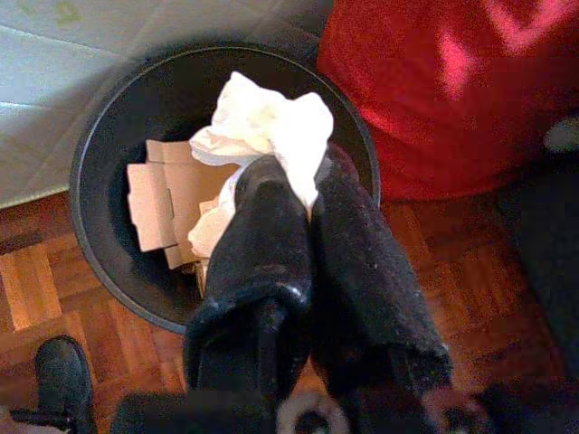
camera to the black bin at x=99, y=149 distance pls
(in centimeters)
36.3 cm.
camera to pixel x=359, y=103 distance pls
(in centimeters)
37.4 cm.
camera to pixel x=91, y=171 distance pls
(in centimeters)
35.4 cm.
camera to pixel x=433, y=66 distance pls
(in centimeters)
30.3 cm.
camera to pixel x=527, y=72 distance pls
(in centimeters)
31.5 cm.
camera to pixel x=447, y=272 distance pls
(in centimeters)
63.1 cm.
